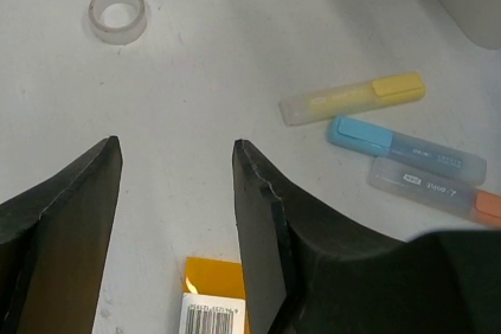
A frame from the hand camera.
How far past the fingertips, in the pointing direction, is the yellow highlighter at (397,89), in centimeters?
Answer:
approx. 16.0 centimeters
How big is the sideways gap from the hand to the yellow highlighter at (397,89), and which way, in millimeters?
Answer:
right 167 millimeters
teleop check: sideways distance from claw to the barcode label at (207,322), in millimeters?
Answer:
right 14 millimeters
